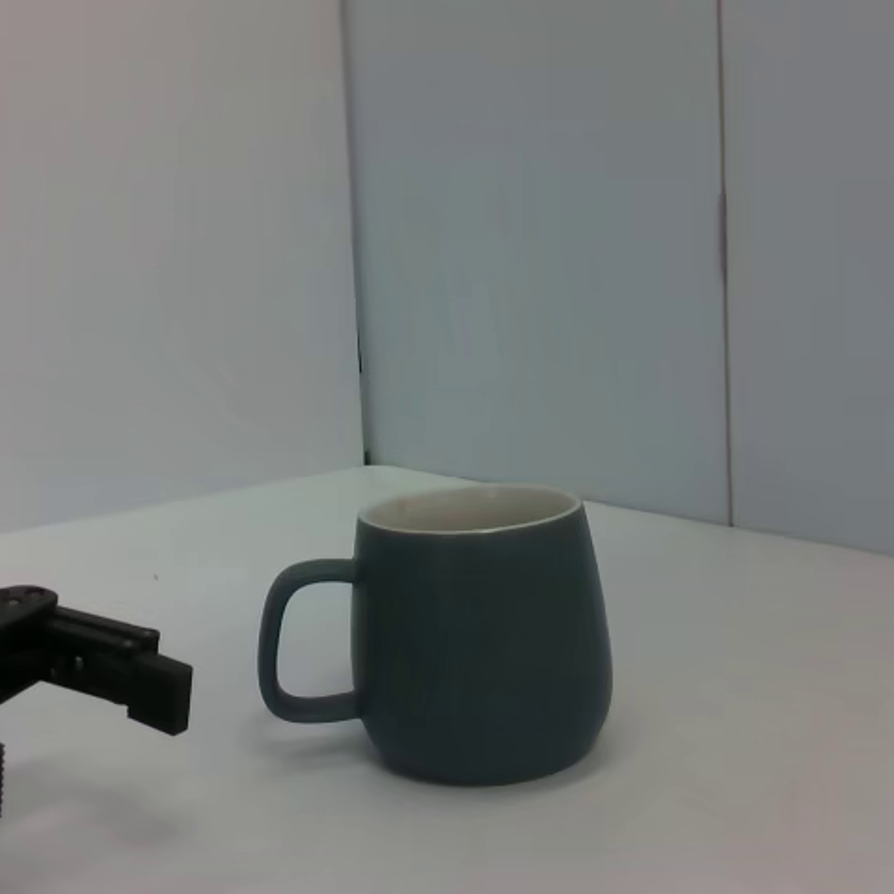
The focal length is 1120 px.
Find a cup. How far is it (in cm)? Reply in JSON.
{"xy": [481, 650], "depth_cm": 37.3}
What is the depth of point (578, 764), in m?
0.388
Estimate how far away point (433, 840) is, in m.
0.343
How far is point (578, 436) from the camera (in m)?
0.787
